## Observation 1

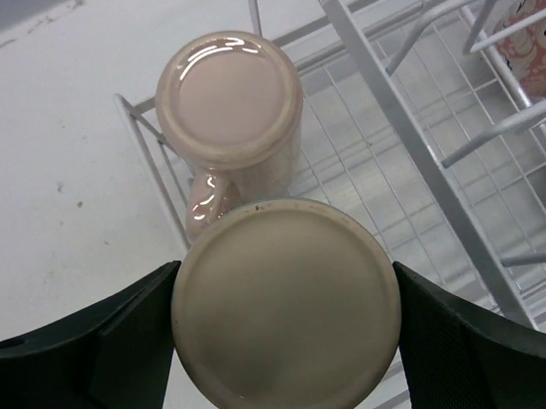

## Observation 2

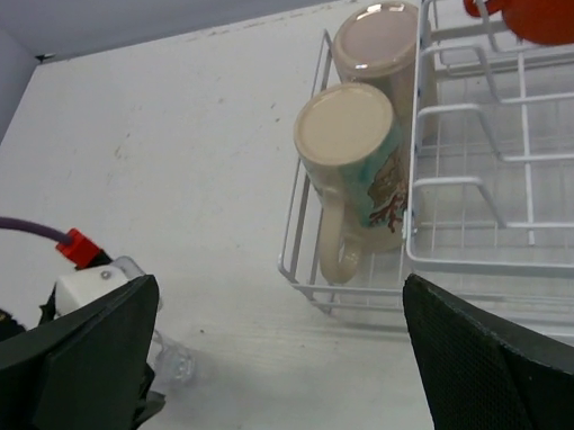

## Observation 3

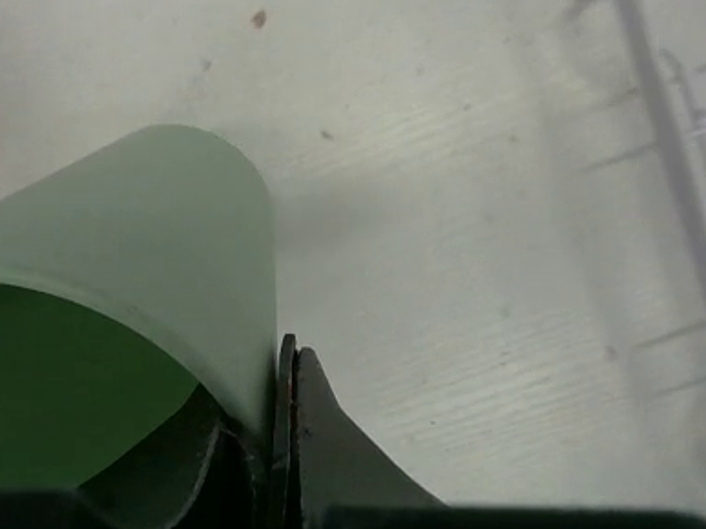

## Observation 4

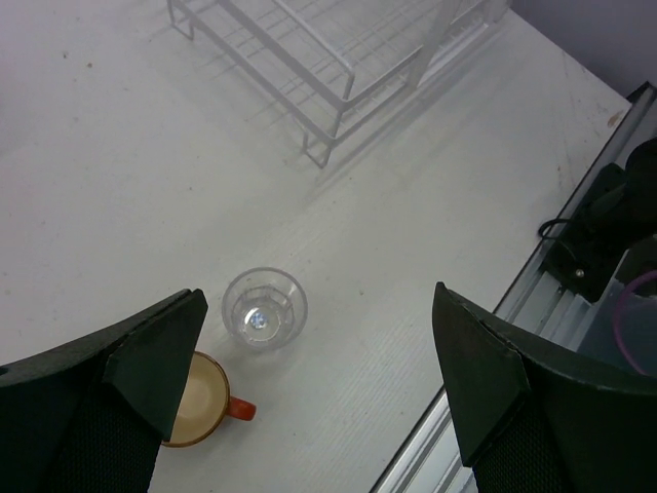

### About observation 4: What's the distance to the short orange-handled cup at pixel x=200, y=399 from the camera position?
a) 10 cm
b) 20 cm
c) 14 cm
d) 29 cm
d

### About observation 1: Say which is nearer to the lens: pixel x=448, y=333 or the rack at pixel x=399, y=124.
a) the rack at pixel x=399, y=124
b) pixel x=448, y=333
b

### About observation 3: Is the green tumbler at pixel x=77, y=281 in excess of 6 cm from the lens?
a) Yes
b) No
a

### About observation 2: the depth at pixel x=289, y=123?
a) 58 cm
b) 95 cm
a

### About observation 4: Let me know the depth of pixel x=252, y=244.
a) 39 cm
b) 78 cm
a

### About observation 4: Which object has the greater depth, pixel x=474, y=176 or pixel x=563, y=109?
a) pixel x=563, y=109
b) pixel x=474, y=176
a

